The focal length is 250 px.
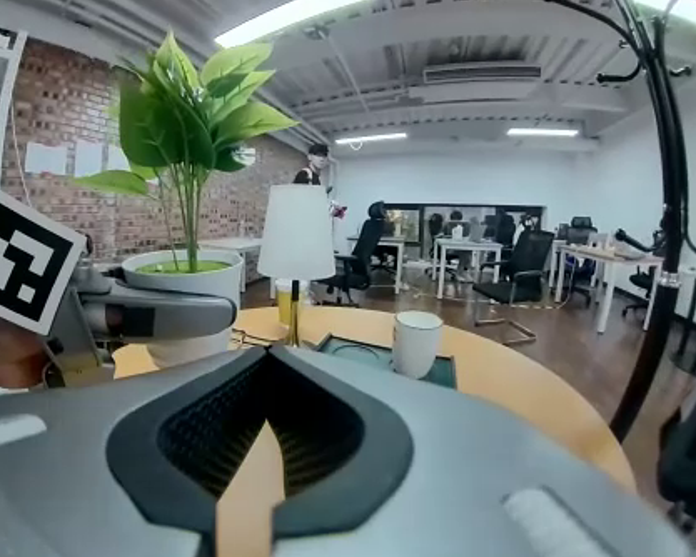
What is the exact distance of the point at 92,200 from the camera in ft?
3.973

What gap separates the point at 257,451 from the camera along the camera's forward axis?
31.8cm

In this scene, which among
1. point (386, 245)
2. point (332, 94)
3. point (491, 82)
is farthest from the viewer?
point (386, 245)

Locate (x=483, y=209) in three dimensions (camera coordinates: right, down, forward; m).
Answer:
(2.702, -1.238, 4.889)

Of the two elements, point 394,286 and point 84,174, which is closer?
point 84,174

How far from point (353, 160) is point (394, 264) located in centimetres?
228.6

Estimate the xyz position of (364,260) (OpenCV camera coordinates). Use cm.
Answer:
(15.5, -15.8, 239.7)

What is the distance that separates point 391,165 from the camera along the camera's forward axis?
4.895 m

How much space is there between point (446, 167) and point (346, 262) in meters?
3.656

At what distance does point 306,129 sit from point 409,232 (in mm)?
2932

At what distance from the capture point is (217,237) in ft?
8.778

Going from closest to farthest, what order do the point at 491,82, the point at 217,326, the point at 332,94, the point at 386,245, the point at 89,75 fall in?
the point at 217,326 < the point at 89,75 < the point at 491,82 < the point at 332,94 < the point at 386,245

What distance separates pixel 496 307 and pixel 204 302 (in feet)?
12.120

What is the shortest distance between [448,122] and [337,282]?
4.069 meters

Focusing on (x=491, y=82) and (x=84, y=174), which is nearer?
(x=84, y=174)

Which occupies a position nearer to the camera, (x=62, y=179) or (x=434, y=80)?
(x=62, y=179)

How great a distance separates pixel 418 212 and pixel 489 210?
1.415m

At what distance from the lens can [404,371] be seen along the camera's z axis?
0.421 metres

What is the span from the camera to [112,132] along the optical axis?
120.4 centimetres

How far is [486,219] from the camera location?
16.109 feet

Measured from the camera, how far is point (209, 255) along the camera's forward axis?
23.2 centimetres

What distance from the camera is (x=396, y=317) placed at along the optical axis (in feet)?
1.388

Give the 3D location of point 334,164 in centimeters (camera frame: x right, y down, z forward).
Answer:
(-19.9, -237.3, 503.3)
